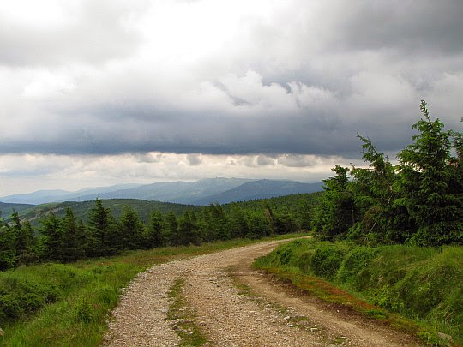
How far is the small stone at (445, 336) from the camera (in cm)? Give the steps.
Edge pixels: (437, 334), (452, 339)
True size ≈ 39.3 cm
Size in the image = √((452 - 437)² + (339 - 334)²) = 16 px
Focal length ≈ 320 px
Distance = focal length · true size / size in the image = 320 · 39.3 / 16 = 786.0 cm
